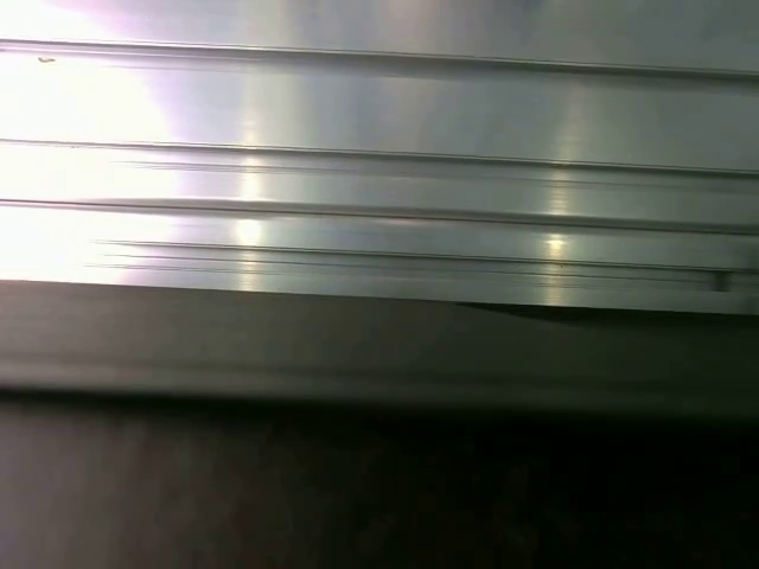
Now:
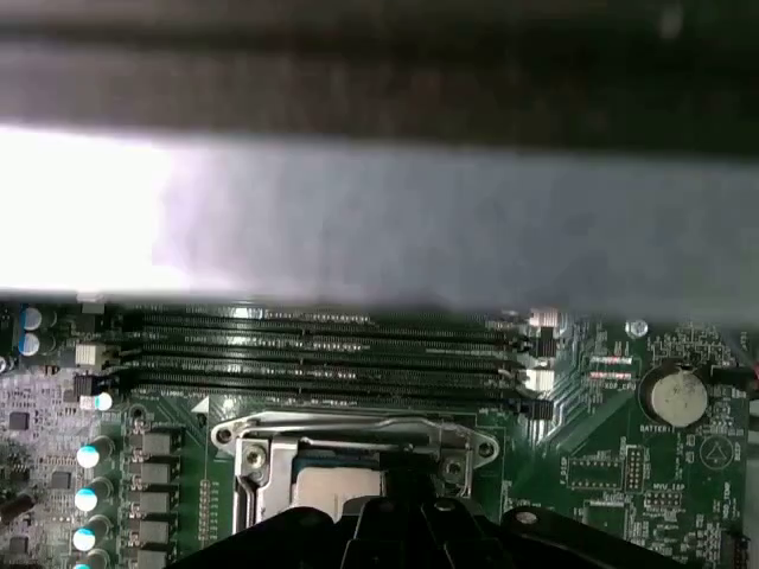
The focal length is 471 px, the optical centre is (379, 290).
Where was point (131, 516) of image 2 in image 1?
out of view
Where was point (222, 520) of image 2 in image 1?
out of view
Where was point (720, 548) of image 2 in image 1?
out of view
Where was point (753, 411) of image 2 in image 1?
out of view
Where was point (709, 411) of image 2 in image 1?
out of view
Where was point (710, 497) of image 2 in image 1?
out of view
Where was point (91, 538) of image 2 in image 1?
out of view
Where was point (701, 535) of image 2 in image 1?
out of view
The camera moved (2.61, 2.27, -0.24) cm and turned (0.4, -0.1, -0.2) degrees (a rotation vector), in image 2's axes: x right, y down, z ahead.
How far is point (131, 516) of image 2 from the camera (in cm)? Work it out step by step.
Match in image 1: out of view, so can't triangulate
Depth by eye ≈ 16.8 cm
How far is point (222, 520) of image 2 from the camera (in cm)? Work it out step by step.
Match in image 1: out of view, so can't triangulate
Depth by eye ≈ 16.8 cm
